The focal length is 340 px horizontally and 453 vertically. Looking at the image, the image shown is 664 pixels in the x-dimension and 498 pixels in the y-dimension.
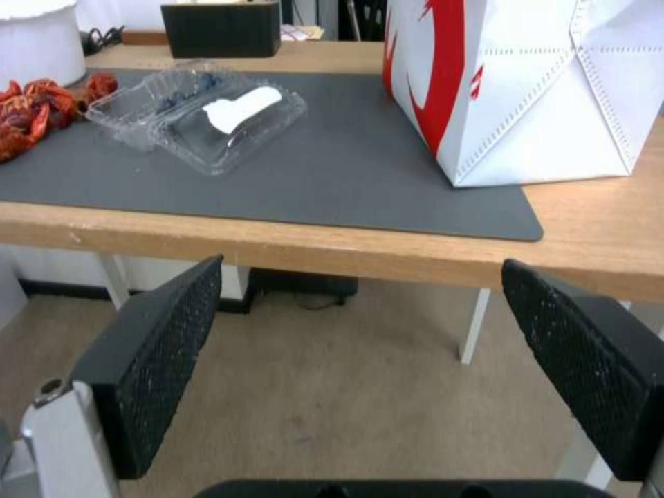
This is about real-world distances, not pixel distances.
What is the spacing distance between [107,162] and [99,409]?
40.1cm

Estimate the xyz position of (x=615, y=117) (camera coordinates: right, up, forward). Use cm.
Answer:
(27.4, 9.6, 32.4)

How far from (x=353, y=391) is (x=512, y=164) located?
36.84 inches

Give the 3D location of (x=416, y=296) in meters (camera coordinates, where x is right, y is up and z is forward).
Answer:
(0.351, -0.149, 1.422)

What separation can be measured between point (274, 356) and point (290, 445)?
0.884 feet

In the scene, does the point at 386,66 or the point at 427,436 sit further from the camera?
the point at 427,436

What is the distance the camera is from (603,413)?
78mm

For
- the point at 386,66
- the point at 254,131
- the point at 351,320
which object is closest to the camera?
the point at 254,131

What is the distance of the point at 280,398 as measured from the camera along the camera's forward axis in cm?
114.5

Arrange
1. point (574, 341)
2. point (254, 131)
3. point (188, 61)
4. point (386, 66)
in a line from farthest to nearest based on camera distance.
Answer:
point (188, 61), point (386, 66), point (254, 131), point (574, 341)

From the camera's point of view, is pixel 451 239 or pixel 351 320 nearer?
pixel 451 239

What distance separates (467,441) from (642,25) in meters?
0.97

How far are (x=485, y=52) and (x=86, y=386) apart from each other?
12.22 inches

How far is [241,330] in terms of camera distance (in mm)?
1311

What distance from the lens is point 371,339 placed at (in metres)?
1.28

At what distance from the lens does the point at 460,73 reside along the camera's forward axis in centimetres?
30.1

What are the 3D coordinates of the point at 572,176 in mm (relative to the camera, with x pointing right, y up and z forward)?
(248, 57, 346)

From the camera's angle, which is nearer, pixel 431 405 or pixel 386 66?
pixel 386 66

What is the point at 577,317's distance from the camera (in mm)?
86

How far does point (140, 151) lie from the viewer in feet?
1.34

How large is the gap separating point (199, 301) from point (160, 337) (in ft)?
0.07

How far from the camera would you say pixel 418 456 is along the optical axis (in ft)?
3.33

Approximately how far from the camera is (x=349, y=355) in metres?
1.24
